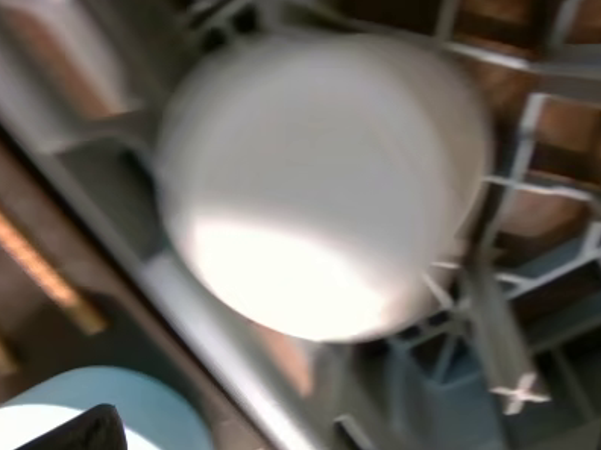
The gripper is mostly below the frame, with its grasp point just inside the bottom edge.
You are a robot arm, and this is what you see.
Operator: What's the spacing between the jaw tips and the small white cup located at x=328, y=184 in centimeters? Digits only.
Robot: 5
